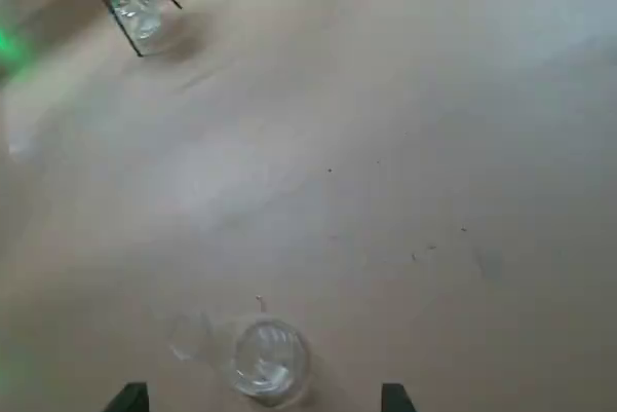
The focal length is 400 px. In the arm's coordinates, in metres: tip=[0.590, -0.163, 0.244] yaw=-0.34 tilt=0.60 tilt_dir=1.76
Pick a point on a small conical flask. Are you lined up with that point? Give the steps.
Small conical flask: pixel (270, 362)
Spot straight below the gripper: (368, 401)
Offset right in the image ≈ -0.093 m
Offset up in the image ≈ 0.039 m
Image right, in the arm's axes = (cos(yaw), sin(yaw)) = (cos(-0.34), sin(-0.34)) = (0.943, -0.333)
Image up, in the arm's axes = (-sin(yaw), cos(yaw)) = (0.333, 0.943)
Move = offset right · image right + offset up · image up = -0.093 · (0.943, -0.333) + 0.039 · (0.333, 0.943) = (-0.075, 0.068) m
Goal = tip + move = (0.590, -0.163) + (-0.075, 0.068) = (0.515, -0.095) m
Distance to move = √((-0.075)² + 0.068²) = 0.101 m
Lined up (within 0.02 m)? 0.101 ≥ 0.02, so no
